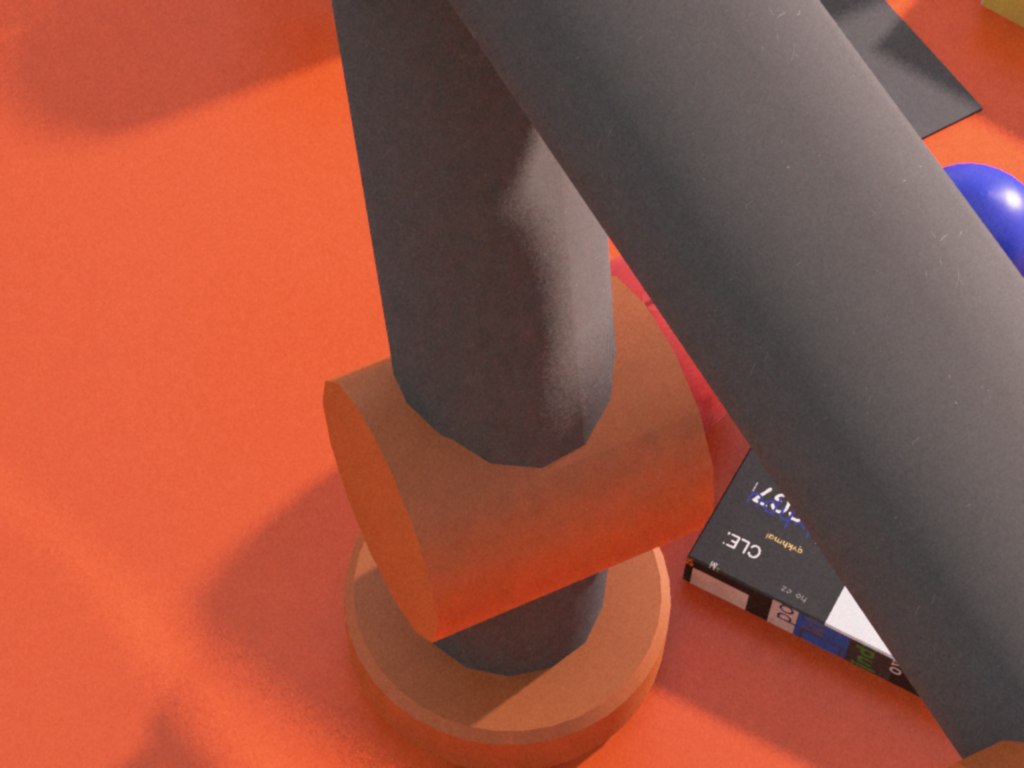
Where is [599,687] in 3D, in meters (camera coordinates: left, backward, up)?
(-0.034, -0.872, -0.118)

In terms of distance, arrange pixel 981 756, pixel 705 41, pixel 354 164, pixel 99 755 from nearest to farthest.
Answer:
pixel 981 756 → pixel 705 41 → pixel 99 755 → pixel 354 164

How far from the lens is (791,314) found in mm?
515

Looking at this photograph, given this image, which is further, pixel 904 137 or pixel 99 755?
pixel 99 755

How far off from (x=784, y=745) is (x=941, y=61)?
373mm

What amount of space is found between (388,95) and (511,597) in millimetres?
205

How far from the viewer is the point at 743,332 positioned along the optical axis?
0.523 meters

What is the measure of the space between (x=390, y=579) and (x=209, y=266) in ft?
0.822

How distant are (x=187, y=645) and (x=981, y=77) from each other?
18.68 inches

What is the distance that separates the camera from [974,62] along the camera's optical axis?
1093 millimetres

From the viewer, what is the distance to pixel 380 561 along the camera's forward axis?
32.46 inches

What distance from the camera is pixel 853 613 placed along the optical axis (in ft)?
2.978

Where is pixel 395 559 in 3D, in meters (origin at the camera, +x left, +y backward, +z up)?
(0.041, -0.795, -0.062)

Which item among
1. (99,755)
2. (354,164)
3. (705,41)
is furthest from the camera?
(354,164)

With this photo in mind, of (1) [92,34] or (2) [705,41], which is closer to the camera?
(2) [705,41]

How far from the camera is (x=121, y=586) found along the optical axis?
3.046ft

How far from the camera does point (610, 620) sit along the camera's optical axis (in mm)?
888

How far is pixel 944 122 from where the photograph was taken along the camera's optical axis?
42.09 inches

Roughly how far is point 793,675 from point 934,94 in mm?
318

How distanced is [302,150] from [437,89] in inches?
16.43

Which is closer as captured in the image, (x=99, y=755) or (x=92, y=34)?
(x=99, y=755)

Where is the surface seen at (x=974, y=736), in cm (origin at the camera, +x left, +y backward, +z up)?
(-10.4, -50.6, -8.0)

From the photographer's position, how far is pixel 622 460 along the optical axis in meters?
0.765
